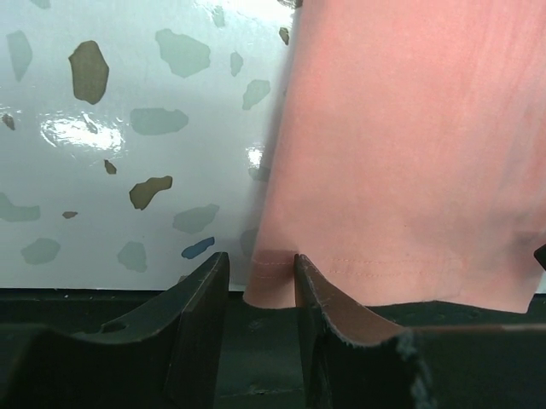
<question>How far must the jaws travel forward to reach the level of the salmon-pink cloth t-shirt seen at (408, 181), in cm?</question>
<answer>3.3 cm</answer>
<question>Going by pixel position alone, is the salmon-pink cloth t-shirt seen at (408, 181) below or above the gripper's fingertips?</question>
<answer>Above</answer>
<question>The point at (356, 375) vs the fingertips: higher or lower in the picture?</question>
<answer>Lower</answer>
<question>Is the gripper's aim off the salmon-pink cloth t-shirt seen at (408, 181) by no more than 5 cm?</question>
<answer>No</answer>
